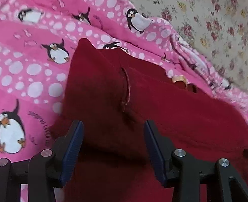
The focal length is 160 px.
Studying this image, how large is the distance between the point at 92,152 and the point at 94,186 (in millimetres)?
34

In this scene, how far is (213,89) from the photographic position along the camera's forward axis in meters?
0.380

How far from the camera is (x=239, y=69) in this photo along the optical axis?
386 millimetres

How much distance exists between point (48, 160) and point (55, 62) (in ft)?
0.541

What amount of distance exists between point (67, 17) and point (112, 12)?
0.094 metres

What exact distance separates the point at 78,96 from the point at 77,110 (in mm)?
18

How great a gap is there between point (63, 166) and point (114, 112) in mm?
99

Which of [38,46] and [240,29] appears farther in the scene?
[240,29]

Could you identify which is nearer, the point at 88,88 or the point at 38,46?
the point at 88,88

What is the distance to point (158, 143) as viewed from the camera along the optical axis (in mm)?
93

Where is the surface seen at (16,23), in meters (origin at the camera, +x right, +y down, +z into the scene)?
(-0.192, -0.133, 0.201)

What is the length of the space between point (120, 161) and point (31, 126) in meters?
0.098

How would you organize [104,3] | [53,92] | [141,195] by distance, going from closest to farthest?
[141,195]
[53,92]
[104,3]

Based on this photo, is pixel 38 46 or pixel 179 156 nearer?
pixel 179 156

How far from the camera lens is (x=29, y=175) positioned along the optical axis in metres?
0.056

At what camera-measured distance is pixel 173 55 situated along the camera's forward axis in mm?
331

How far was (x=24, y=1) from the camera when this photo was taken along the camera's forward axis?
224 mm

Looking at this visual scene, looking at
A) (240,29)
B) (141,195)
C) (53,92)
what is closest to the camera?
(141,195)

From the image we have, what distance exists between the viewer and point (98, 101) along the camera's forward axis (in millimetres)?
162

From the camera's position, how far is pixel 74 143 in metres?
0.089

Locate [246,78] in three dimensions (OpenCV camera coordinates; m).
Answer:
(0.421, -0.061, 0.402)

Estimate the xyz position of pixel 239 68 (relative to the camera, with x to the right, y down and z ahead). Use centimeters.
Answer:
(37.2, -8.9, 38.5)

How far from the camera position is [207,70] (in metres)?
0.342
